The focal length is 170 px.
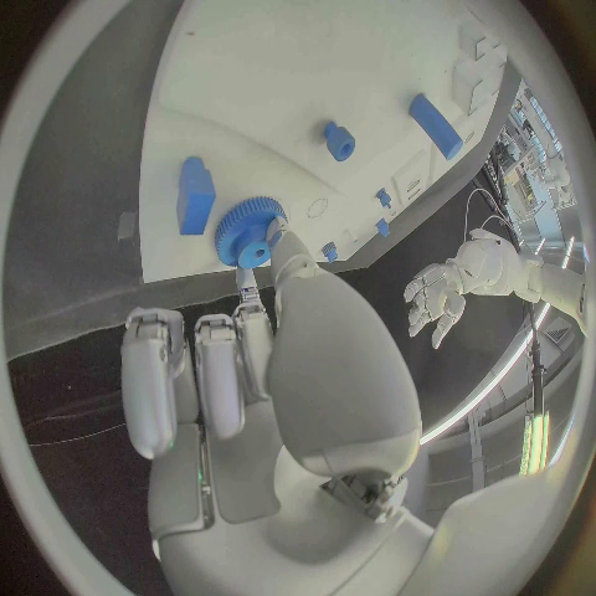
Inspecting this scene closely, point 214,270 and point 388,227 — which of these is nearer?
point 214,270

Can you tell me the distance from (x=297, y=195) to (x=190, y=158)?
0.09 meters

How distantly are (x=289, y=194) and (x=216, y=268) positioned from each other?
0.09 meters

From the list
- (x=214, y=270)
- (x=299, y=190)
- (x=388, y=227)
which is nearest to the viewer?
(x=299, y=190)

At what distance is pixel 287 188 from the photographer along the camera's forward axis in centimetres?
11.3

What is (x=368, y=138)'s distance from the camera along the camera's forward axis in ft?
0.28

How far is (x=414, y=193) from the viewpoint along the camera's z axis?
0.21 m

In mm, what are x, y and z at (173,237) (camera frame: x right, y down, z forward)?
(-79, -32, 92)

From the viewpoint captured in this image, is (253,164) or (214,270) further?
(214,270)

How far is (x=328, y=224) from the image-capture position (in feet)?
0.64

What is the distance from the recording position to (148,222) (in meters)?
0.07

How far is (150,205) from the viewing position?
0.06 m

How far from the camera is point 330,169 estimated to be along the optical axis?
0.327 ft

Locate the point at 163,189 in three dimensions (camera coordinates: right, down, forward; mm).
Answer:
(-65, -43, 63)

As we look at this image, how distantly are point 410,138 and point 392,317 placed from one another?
0.97 m

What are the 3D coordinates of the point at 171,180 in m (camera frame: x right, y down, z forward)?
(-0.059, -0.046, 0.062)

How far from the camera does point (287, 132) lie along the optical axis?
0.07 meters

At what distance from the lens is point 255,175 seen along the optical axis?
0.297 feet

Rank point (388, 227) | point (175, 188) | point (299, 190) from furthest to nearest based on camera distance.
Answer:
point (388, 227) → point (299, 190) → point (175, 188)

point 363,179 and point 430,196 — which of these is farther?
point 430,196

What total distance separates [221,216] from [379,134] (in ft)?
0.39

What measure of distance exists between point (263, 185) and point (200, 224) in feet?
0.17

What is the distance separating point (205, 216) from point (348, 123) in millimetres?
87
